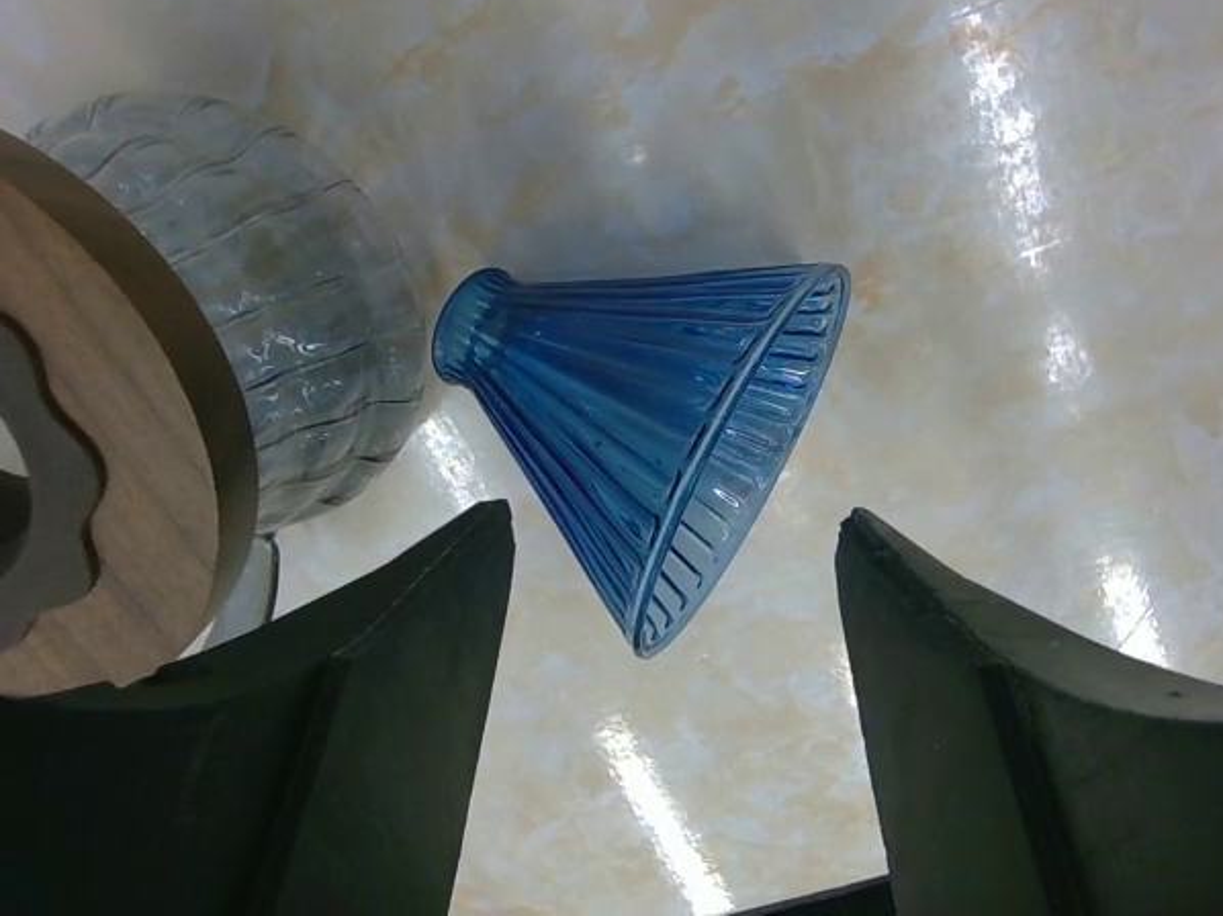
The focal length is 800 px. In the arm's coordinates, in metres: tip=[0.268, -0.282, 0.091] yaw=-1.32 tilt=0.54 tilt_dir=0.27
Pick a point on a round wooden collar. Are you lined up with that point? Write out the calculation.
Round wooden collar: at (138, 373)
Where the gripper would land: (669, 529)
Gap right in the picture: about -0.072 m
Gap up in the picture: about 0.039 m
Picture right, in the arm's axes = (cos(yaw), sin(yaw)) = (cos(-1.32), sin(-1.32)) = (0.248, -0.969)
Picture up, in the arm's axes = (-sin(yaw), cos(yaw)) = (0.969, 0.248)
Move = gap right * picture right + gap up * picture up = -0.072 * (0.248, -0.969) + 0.039 * (0.969, 0.248) = (0.020, 0.079) m
New position = tip + move = (0.268, -0.282) + (0.020, 0.079) = (0.288, -0.203) m
Length of the move = sqrt(0.020^2 + 0.079^2) = 0.081 m
Lined up (within 0.02 m)? 0.081 >= 0.02, so no
